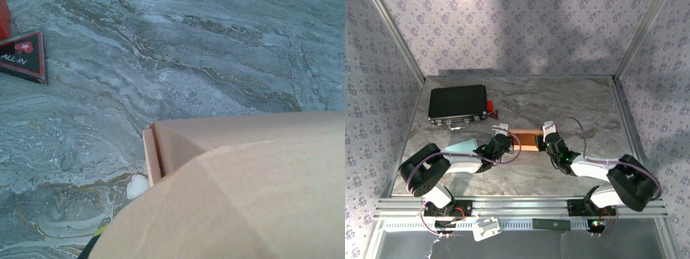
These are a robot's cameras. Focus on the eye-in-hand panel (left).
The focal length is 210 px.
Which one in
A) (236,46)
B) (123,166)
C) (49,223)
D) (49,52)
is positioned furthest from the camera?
(236,46)

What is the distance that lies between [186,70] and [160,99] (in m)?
0.053

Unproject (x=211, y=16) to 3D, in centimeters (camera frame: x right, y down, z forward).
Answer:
(5.3, -16.6, 30.7)

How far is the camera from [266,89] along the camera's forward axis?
0.249 metres

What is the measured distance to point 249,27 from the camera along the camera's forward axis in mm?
316

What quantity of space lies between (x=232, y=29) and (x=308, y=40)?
5.37 inches

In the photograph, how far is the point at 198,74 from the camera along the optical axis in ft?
0.775

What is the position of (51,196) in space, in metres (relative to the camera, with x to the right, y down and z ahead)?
(-0.084, 0.045, 0.142)

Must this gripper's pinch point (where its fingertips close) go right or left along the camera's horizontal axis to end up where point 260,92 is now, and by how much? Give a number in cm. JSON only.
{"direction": "right", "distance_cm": 9.8}

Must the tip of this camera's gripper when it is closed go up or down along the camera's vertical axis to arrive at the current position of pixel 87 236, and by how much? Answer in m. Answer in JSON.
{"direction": "down", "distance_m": 0.033}

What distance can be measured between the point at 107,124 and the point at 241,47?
209 mm

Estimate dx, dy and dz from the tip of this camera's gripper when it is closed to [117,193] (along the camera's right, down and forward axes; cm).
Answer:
(-4.3, 1.1, 6.0)

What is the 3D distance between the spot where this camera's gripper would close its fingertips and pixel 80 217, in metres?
0.082

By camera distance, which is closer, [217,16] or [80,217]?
[80,217]

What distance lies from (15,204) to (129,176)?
0.074 meters

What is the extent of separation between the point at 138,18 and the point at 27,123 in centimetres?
18.2

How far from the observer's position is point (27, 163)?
14.9 centimetres

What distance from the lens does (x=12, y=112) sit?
166 mm

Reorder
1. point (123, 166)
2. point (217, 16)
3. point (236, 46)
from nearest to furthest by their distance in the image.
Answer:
point (123, 166)
point (236, 46)
point (217, 16)

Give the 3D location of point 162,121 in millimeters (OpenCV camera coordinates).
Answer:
(-11, -7, 179)

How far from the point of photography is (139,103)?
19.7cm

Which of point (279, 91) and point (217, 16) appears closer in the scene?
point (279, 91)

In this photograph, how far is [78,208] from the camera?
141mm

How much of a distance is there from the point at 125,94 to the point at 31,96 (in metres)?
0.079

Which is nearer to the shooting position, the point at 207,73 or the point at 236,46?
the point at 207,73

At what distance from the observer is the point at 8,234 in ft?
0.414

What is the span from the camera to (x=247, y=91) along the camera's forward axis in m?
0.240
